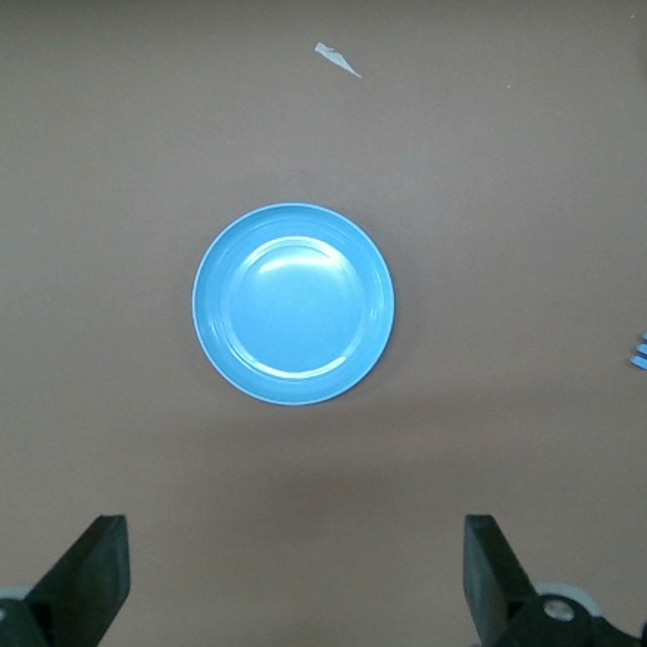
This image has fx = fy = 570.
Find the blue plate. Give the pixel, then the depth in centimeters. x=294, y=303, 57.5 cm
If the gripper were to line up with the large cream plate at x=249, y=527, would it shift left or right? There isn't a large cream plate in this view.
